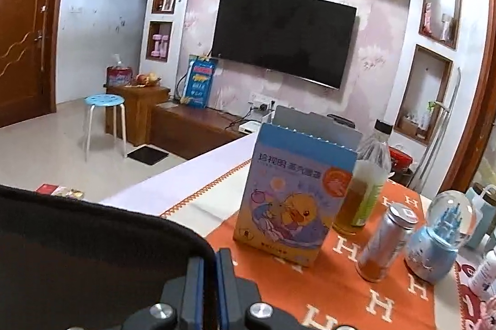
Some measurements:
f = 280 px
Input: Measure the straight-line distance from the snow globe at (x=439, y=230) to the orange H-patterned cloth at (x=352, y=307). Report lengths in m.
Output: Best guess: 0.210m.
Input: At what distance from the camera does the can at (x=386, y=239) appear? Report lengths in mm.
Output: I'd say 312mm.
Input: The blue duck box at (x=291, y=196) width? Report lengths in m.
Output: Approximately 0.121m.
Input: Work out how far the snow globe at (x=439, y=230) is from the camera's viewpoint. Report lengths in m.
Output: Close to 0.331m.
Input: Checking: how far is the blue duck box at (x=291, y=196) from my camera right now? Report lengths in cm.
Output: Estimated at 32.6cm.
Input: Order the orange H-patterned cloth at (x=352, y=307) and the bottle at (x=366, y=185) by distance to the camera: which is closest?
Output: The orange H-patterned cloth is closest.
